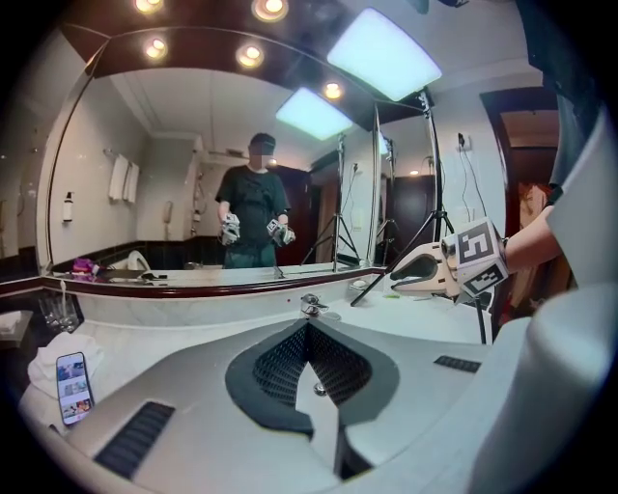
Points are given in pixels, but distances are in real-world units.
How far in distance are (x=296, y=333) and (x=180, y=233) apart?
6.141 ft

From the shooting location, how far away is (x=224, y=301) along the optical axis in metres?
0.386

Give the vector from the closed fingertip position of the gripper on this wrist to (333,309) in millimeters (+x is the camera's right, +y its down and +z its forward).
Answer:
(105, 198, 436)

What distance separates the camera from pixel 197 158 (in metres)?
1.321

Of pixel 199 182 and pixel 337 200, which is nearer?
pixel 337 200

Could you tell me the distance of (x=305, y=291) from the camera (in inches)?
20.60

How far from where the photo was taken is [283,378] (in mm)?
70

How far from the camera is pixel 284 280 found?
48.4cm

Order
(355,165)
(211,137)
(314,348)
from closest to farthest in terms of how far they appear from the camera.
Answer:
(314,348) < (355,165) < (211,137)

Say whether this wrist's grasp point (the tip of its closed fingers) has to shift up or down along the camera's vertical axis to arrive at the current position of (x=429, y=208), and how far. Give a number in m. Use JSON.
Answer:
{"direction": "up", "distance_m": 0.294}

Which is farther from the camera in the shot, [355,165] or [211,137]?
[211,137]

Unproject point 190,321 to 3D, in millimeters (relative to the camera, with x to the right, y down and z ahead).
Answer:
(-339, 226, 339)

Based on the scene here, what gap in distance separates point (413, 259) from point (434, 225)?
645 mm

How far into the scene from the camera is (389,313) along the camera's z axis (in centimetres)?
50.5

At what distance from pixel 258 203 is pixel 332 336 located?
3.455 ft

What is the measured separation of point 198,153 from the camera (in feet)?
4.318

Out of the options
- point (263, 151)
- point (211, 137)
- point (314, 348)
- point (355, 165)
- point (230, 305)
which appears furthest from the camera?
point (211, 137)

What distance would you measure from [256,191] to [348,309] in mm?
941

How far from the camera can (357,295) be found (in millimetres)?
624

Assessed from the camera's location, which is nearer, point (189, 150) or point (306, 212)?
point (189, 150)

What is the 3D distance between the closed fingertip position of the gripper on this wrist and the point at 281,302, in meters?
0.408

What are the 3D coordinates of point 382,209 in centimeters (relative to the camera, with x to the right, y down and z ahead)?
(55.8, -26.0, 96.1)

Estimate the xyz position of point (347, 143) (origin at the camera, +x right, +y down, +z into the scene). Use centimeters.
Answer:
(33.5, -82.0, 100.1)

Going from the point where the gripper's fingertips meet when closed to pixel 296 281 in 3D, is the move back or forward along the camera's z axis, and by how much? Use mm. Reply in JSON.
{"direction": "forward", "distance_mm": 391}

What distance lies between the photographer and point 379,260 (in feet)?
3.291

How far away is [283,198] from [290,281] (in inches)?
31.79

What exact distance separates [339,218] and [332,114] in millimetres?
653
